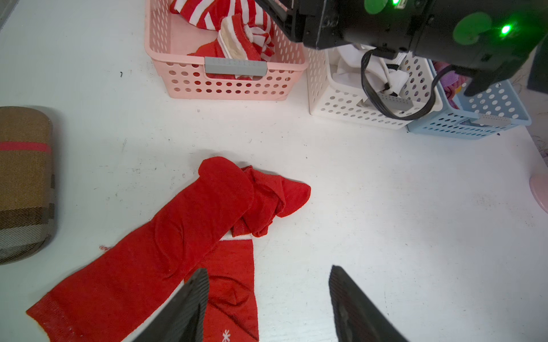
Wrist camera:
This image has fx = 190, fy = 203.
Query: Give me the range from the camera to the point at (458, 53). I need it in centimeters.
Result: 12.0 cm
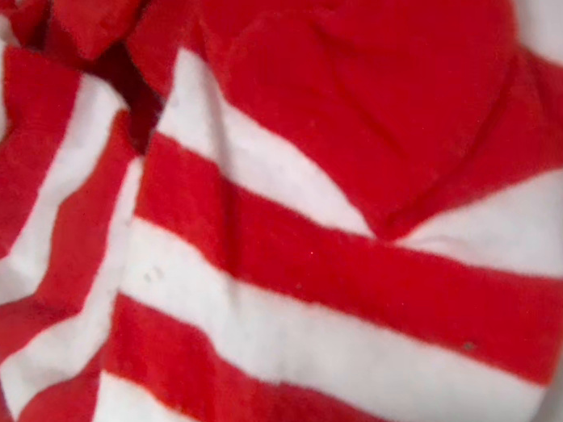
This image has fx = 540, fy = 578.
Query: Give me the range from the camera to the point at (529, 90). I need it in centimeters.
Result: 8.6 cm
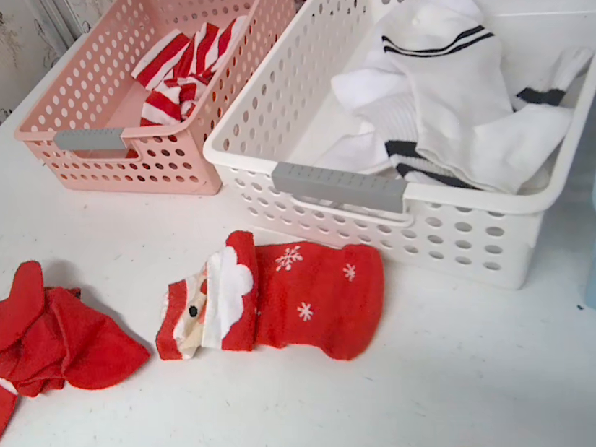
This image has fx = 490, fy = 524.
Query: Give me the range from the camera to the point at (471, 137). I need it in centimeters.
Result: 34.7 cm
